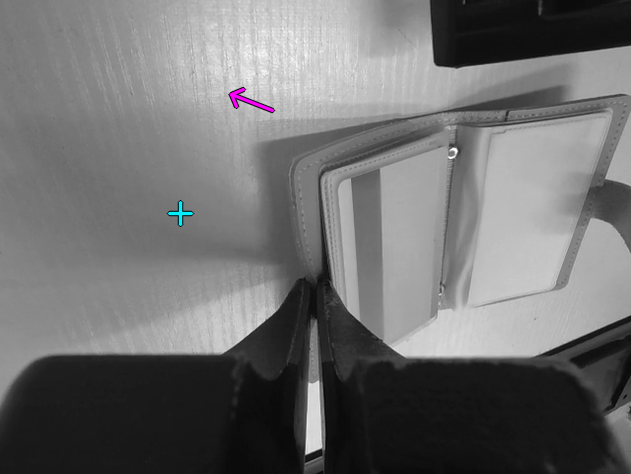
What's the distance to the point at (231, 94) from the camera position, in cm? 11.9 cm.
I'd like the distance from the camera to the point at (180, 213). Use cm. 13.0 cm.
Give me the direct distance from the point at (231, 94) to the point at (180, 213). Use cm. 4.3 cm.
